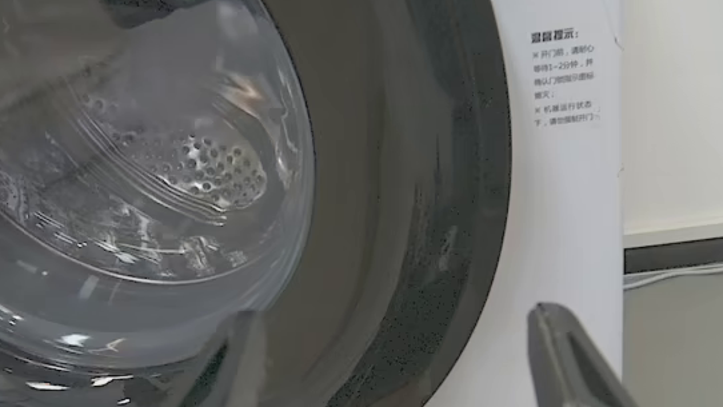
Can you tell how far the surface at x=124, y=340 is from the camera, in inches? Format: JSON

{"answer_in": 16.3}

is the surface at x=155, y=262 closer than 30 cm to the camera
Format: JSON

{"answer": false}

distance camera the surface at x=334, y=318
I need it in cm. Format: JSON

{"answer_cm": 34.9}

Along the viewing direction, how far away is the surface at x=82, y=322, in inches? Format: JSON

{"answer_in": 16.5}

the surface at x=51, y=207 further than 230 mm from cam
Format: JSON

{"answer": true}

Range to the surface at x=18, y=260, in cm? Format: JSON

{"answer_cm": 41.7}

